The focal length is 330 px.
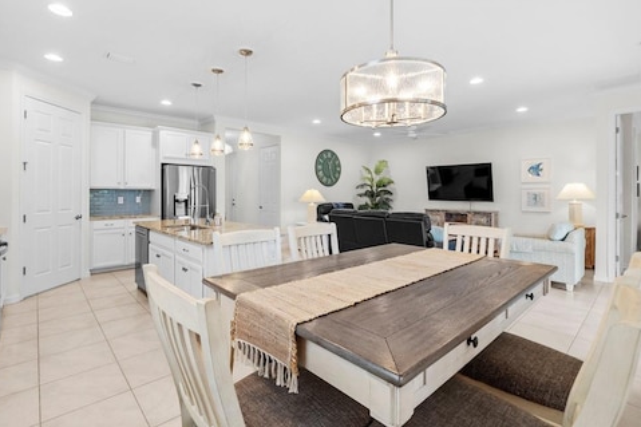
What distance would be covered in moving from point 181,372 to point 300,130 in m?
6.27

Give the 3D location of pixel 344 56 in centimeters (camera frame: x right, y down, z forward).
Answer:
(24, -158, 329)

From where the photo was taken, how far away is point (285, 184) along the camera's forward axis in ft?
22.4

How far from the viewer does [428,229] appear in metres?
4.11

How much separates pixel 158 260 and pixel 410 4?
3.20 metres

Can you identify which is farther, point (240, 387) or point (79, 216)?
point (79, 216)

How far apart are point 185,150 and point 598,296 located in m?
5.90

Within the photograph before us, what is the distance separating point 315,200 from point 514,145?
3.98 meters

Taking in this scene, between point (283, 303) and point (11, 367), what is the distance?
7.61 ft

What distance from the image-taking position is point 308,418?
3.63ft

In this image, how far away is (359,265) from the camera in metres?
1.92

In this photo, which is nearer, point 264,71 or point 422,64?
point 422,64

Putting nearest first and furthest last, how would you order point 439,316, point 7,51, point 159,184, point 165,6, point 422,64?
1. point 439,316
2. point 422,64
3. point 165,6
4. point 7,51
5. point 159,184

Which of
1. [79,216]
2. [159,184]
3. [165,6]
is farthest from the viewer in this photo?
[159,184]

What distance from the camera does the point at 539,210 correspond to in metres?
6.29

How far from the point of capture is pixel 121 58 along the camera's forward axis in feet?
10.5

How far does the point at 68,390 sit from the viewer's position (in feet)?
6.74

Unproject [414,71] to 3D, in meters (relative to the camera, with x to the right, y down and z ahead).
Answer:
(0.44, -0.67, 1.55)

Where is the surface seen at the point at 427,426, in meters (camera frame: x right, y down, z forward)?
(0.32, 0.64, 1.06)

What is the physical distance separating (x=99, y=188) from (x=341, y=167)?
503 centimetres

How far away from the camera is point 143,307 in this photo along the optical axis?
3.42 meters

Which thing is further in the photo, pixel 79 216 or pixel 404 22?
pixel 79 216

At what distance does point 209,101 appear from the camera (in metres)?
4.71
